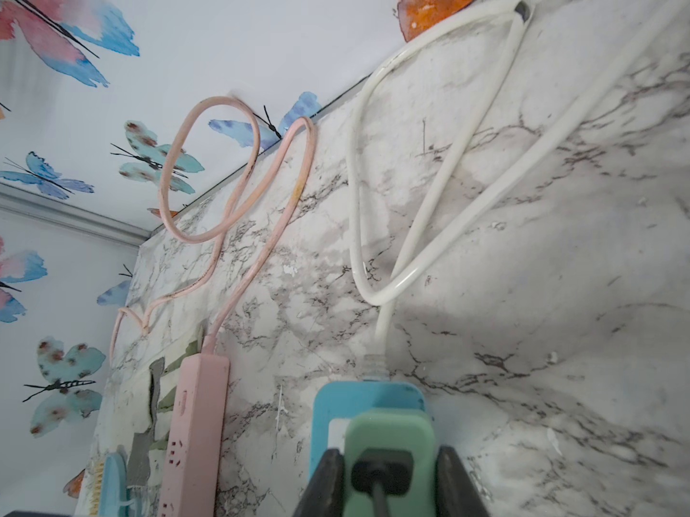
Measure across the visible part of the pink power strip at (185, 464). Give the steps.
Actual size ≈ 4.6 cm
Edge pixels: (164, 462), (218, 468)
Size in pixels = sqrt((218 - 164)^2 + (468 - 462)^2) = 54 px
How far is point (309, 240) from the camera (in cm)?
25.8
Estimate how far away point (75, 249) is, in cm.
57.9
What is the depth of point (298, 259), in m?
0.262
